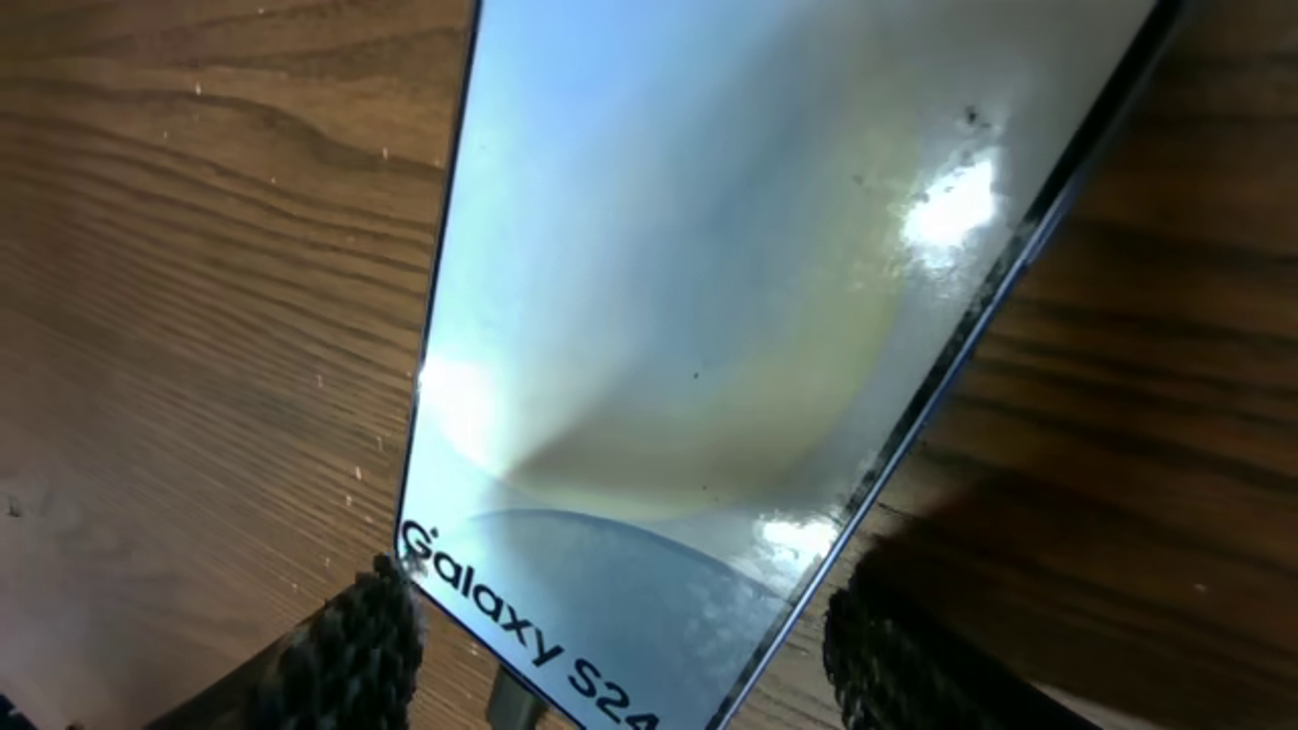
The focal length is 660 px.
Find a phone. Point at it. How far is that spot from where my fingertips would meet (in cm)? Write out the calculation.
Where the fingertips would meet: at (642, 603), depth ≈ 9.5 cm
Phone: at (763, 181), depth ≈ 7.5 cm
Forward = object depth - fingertip depth = 7.5 - 9.5 = -2.0 cm
Right of the fingertips ≈ 1.4 cm
Down from the fingertips ≈ -5.6 cm
Total distance = √(forward² + right² + down²) = √((-2.0)² + 1.4² + (-5.6)²) = 6.1 cm
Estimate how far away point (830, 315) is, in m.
0.076
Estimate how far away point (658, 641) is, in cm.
10.7
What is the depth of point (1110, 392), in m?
0.072
